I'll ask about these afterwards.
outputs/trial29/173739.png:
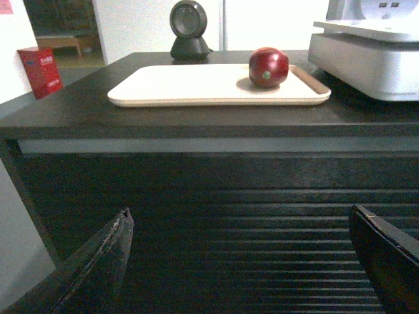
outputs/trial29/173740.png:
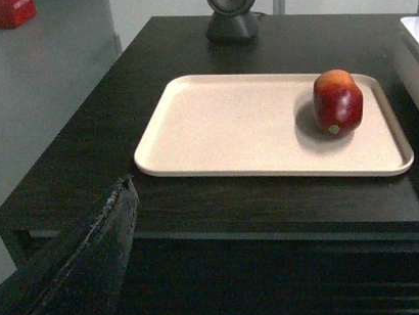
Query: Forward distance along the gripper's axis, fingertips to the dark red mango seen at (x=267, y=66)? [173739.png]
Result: roughly 32 centimetres
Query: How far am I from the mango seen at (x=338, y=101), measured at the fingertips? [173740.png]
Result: roughly 37 centimetres
